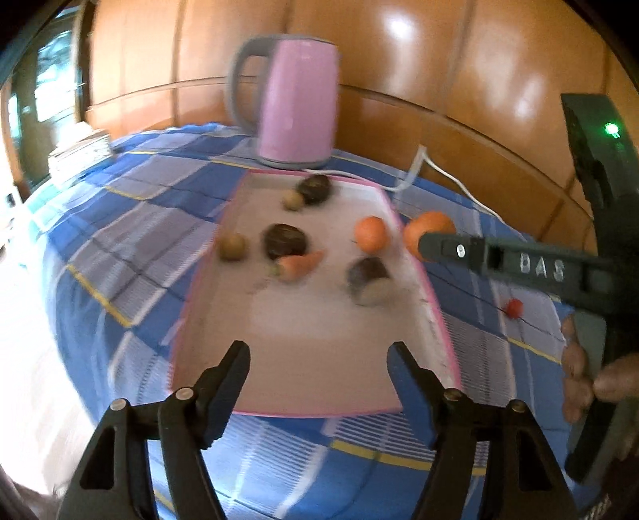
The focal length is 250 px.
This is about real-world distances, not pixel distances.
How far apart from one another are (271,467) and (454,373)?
0.141 meters

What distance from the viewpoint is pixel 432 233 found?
5.95 inches

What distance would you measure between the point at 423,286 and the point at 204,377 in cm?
18.8

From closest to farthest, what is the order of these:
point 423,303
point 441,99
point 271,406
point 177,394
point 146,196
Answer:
point 177,394
point 271,406
point 423,303
point 146,196
point 441,99

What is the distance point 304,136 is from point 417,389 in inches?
15.63

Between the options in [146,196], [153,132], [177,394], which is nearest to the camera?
[177,394]

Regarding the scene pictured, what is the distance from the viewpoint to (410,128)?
436mm

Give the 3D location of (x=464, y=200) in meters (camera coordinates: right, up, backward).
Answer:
(0.316, 0.168, -0.439)

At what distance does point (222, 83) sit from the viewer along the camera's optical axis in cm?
48.3

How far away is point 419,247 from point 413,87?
17.72 inches

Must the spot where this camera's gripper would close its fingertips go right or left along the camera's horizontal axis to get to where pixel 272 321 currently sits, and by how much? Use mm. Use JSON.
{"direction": "left", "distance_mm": 35}

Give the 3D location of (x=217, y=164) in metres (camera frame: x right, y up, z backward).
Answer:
(-0.183, 0.209, -0.388)

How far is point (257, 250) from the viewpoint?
0.239 m

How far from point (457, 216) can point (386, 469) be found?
1.404 ft

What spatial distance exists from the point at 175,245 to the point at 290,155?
247mm

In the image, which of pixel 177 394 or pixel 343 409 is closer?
pixel 177 394

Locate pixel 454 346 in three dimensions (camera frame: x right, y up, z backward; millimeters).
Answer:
(129, -63, -200)

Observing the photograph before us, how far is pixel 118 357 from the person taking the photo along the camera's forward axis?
0.471 ft

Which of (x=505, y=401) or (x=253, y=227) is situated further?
(x=253, y=227)

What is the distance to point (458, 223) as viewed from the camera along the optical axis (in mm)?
379

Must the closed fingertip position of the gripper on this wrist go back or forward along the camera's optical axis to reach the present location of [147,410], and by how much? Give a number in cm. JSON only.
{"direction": "back", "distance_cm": 6.8}

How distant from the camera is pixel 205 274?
0.184 m

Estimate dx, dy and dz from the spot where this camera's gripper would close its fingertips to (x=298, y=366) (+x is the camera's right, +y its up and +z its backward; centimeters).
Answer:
(-1.3, -2.7, -3.5)

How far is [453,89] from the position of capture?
1.104ft

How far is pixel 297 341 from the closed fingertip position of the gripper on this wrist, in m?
0.052

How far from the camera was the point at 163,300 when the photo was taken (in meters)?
0.181

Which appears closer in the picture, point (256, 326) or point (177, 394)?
point (177, 394)
